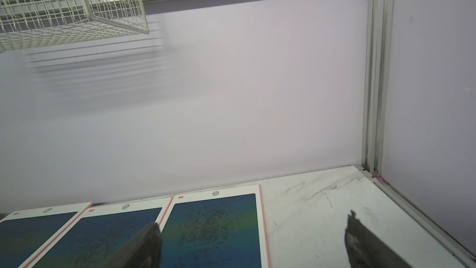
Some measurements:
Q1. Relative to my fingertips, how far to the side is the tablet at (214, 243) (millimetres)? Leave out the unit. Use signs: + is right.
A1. -57

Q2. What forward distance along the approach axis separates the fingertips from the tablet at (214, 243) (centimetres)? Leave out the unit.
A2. 12.9

